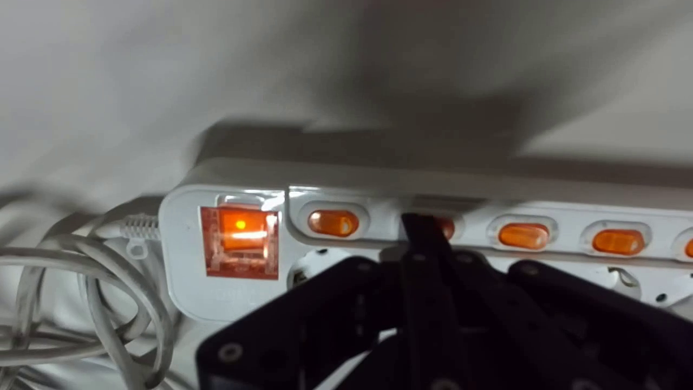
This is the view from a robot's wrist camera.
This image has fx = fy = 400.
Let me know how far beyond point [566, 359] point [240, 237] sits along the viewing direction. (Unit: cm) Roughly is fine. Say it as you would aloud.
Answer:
Nine centimetres
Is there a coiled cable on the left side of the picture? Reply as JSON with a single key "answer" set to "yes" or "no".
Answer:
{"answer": "yes"}
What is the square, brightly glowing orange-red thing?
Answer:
A lit rocker switch
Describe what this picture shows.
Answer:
A black gripper reaches over a white power strip with a row of orange switches and a larger glowing one, with its white cord bundled at the left.
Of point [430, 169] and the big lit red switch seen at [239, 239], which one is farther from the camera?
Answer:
Point [430, 169]
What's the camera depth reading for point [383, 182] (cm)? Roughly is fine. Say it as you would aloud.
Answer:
Seventeen centimetres
